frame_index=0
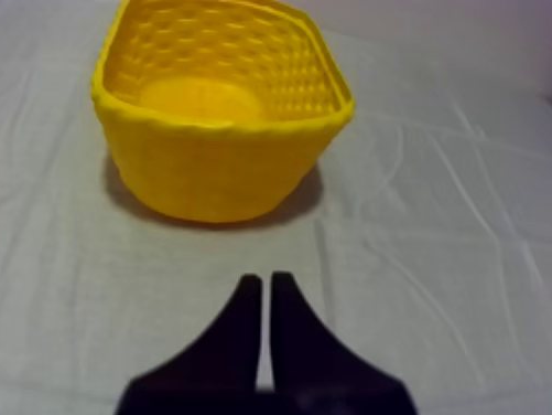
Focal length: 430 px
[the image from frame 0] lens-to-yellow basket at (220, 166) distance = 26 cm
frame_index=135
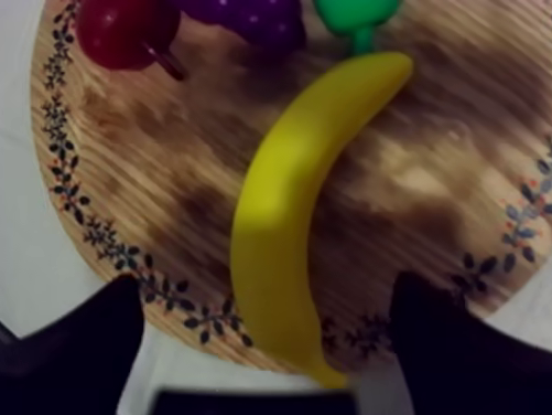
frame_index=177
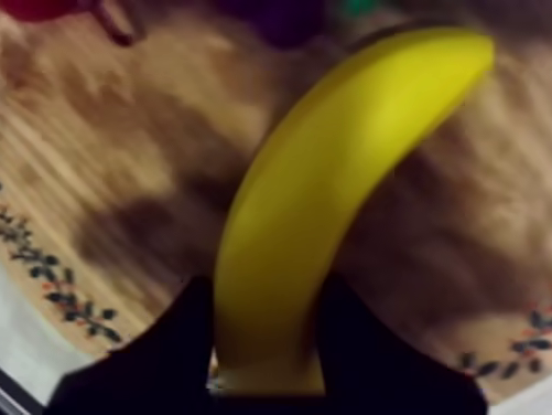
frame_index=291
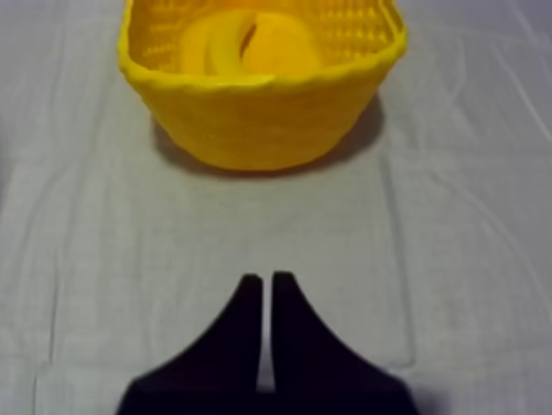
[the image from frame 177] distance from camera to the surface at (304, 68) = 12 cm
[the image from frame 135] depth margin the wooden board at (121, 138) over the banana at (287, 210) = 5 cm
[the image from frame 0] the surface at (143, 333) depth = 26 cm
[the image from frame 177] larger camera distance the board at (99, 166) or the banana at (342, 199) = The board
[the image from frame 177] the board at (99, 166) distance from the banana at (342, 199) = 9 cm
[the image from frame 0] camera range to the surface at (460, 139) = 50 cm
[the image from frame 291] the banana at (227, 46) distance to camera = 37 cm
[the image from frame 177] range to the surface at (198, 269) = 15 cm
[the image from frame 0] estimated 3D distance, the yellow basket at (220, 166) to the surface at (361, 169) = 19 cm
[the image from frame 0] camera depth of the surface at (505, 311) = 33 cm
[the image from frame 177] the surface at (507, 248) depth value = 12 cm
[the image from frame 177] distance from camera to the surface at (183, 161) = 14 cm
